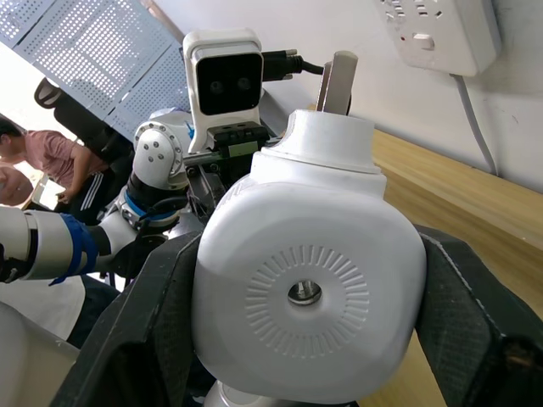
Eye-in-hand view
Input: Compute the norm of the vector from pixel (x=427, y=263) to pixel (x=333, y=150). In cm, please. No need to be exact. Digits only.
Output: 4
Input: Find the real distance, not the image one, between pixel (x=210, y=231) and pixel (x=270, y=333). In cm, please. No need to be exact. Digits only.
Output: 3
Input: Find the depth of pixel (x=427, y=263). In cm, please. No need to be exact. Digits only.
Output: 8
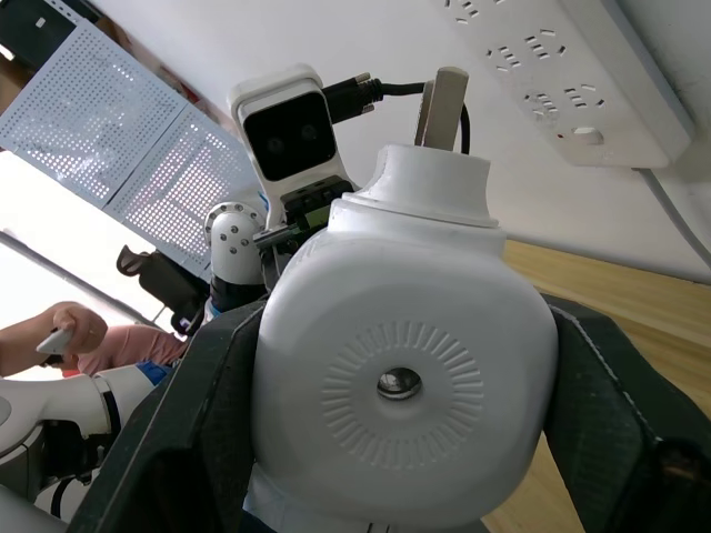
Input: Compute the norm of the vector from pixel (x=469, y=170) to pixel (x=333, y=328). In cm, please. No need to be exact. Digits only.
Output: 4
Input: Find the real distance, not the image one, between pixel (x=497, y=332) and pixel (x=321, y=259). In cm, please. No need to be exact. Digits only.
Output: 3
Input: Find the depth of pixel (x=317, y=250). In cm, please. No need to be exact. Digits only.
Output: 8
